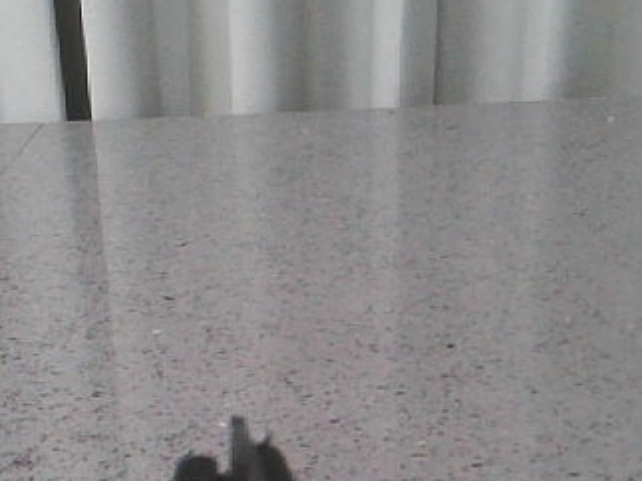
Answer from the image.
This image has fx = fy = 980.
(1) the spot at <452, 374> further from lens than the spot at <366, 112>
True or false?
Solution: False
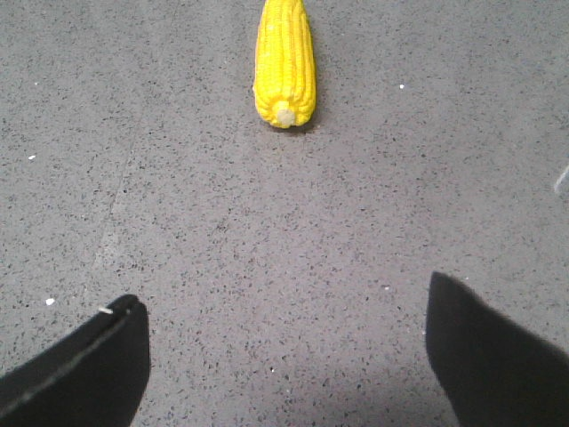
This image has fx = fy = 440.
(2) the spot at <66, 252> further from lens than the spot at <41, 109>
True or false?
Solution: False
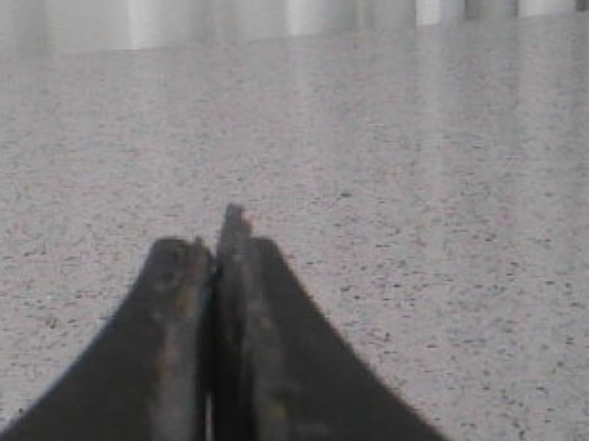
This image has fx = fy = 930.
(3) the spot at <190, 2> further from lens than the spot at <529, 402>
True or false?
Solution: True
